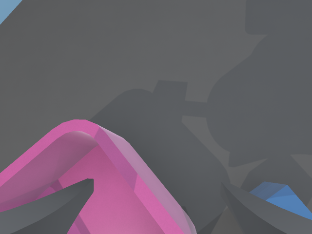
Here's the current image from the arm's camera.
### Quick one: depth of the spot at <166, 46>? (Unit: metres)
about 0.191 m

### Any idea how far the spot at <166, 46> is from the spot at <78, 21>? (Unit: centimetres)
about 11.5 cm

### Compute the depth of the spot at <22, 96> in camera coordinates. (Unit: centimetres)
about 20.1 cm

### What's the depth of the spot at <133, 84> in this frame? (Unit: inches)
about 7.3 in

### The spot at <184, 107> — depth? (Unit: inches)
about 6.7 in

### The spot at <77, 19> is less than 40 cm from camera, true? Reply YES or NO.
YES

